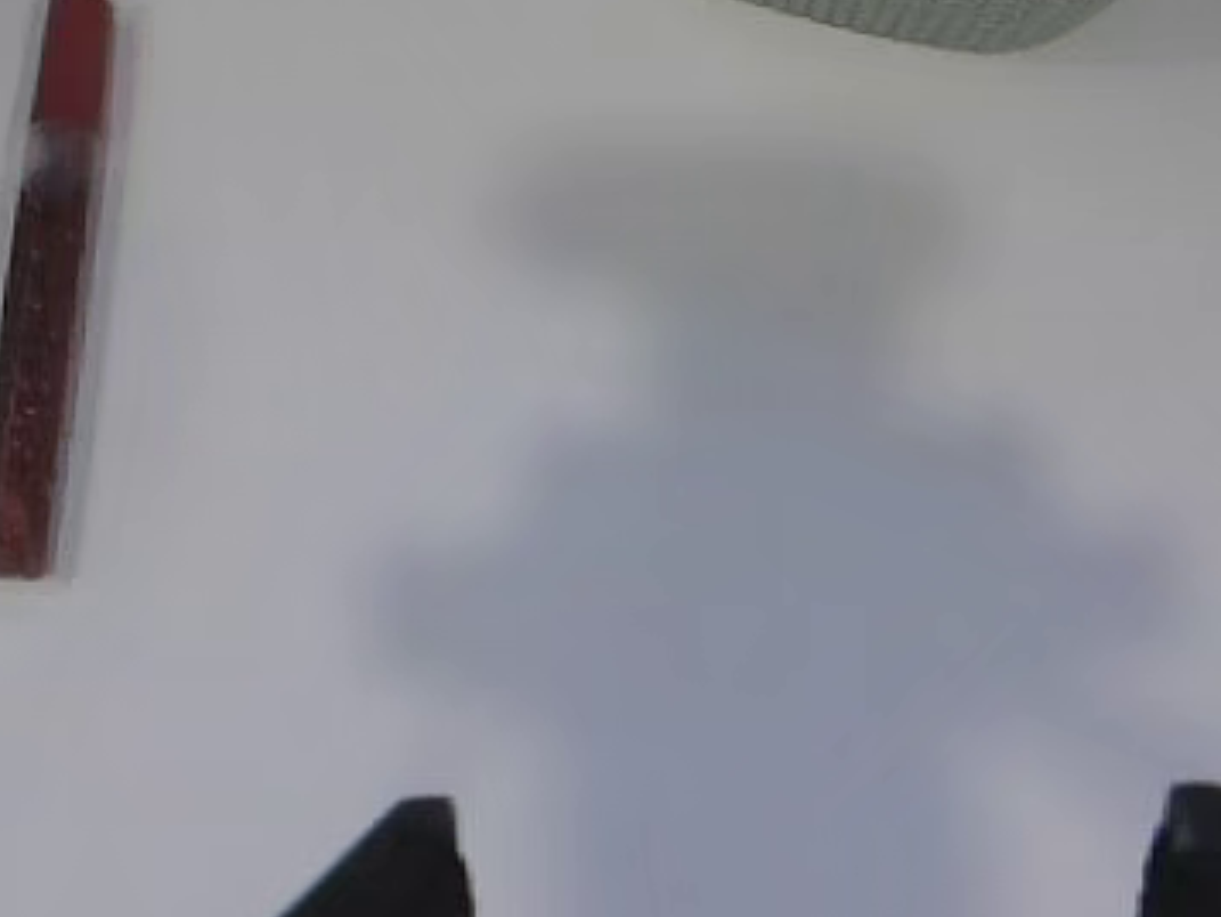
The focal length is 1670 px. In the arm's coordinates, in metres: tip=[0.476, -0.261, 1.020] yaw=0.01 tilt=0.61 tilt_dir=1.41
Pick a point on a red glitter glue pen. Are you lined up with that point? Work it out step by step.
Red glitter glue pen: at (46, 275)
Spot straight below the gripper: (645, 800)
Error right in the picture ≈ -0.127 m
Error up in the picture ≈ 0.110 m
Picture right, in the arm's axes = (cos(yaw), sin(yaw)) = (cos(0.01), sin(0.01)) = (1.000, 0.010)
Picture up, in the arm's axes = (-sin(yaw), cos(yaw)) = (-0.010, 1.000)
Move = error right · picture right + error up · picture up = -0.127 · (1.000, 0.010) + 0.110 · (-0.010, 1.000) = (-0.128, 0.109) m
Target = tip + move = (0.476, -0.261) + (-0.128, 0.109) = (0.348, -0.152) m
Length of the move = √((-0.128)² + 0.109²) = 0.168 m
Lined up (within 0.02 m)? 0.168 ≥ 0.02, so no
